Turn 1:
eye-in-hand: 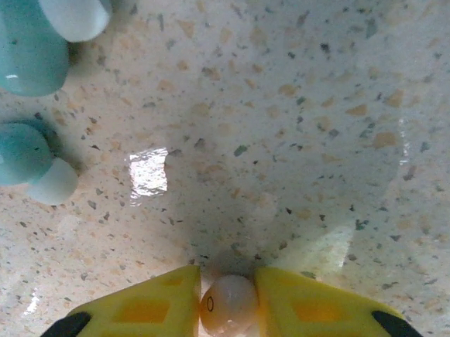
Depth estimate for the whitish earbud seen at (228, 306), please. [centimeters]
roughly 7.7 centimetres
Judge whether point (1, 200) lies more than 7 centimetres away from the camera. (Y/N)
Y
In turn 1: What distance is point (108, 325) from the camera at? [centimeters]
roughly 5.9 centimetres
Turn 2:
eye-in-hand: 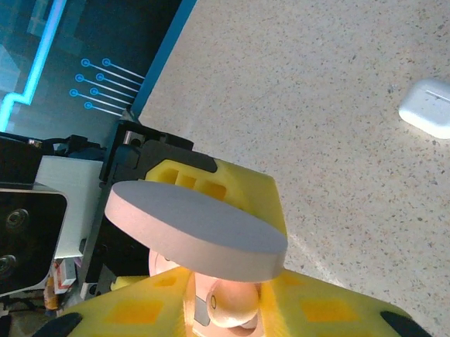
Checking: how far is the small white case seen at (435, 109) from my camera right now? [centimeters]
roughly 27.3 centimetres
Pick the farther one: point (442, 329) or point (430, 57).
point (430, 57)
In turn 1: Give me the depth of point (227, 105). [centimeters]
roughly 6.3 centimetres
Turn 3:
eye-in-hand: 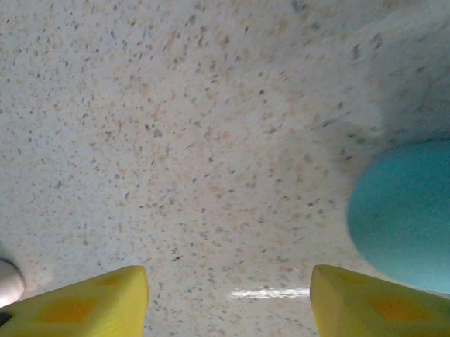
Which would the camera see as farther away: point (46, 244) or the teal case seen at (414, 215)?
point (46, 244)
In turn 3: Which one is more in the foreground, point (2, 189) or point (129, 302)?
point (129, 302)
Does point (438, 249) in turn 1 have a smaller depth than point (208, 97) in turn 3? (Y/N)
Y
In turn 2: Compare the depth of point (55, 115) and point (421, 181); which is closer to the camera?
point (421, 181)
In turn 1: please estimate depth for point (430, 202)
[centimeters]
roughly 6.6 centimetres
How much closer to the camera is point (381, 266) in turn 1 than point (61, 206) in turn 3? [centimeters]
13.3 centimetres
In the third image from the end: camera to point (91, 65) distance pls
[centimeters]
roughly 6.4 centimetres
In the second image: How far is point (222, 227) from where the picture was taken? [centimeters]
roughly 8.6 centimetres
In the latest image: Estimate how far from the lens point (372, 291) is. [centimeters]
roughly 7.1 centimetres
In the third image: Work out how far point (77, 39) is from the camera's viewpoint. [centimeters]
roughly 16.1 centimetres
